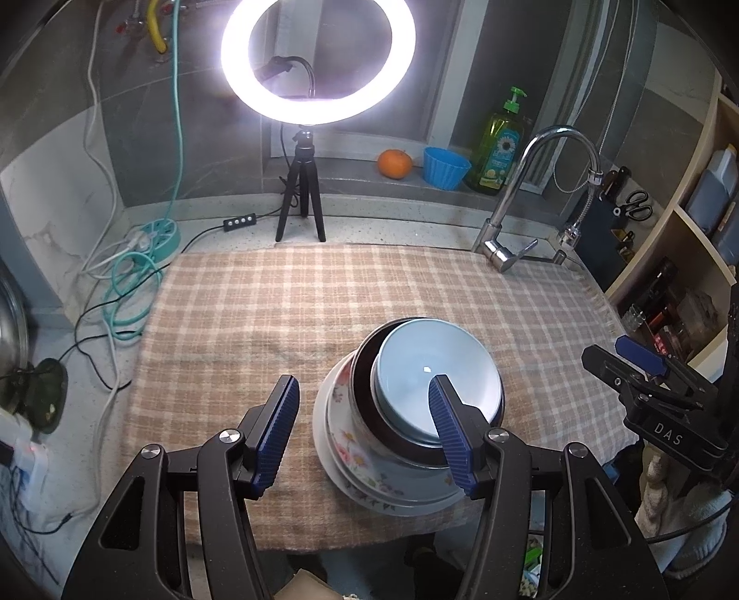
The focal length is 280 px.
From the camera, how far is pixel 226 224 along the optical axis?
0.501 metres

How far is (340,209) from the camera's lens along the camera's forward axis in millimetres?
577

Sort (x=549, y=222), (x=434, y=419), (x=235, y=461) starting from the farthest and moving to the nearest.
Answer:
(x=549, y=222), (x=434, y=419), (x=235, y=461)

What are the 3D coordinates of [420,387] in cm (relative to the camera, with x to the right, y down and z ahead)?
(4.3, 6.3, 21.3)

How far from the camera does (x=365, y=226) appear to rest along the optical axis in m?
0.581

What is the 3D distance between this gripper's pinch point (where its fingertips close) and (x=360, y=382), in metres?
0.090

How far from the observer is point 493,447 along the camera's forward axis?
2.79 inches

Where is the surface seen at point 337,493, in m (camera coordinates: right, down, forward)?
(-0.027, 0.191, 0.245)

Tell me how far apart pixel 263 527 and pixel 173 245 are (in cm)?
49.9

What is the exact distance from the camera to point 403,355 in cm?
22.6

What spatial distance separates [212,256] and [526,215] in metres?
0.749

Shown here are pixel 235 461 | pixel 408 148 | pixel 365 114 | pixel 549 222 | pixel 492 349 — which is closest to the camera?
pixel 235 461

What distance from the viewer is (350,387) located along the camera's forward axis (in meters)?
0.218

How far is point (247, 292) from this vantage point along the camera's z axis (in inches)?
15.13

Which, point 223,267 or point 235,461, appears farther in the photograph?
point 223,267

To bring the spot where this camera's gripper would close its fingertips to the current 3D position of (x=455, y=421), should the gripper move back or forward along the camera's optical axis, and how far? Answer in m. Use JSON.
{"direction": "back", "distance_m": 0.042}

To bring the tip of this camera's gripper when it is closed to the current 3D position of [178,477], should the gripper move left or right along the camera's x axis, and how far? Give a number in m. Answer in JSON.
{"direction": "left", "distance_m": 0.054}

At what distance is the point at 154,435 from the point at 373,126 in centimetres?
71.4

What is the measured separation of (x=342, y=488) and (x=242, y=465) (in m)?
0.201

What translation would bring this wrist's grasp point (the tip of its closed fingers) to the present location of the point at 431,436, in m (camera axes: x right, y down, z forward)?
(0.047, 0.056, 0.049)

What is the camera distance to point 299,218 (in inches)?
22.32

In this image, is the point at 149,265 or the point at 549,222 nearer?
the point at 149,265

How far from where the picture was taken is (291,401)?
0.107m

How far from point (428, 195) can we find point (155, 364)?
1.981ft

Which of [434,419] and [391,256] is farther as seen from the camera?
[391,256]

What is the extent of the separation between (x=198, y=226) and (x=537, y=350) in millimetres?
691

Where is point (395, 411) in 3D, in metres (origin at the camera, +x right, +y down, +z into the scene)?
(0.021, 0.073, 0.188)
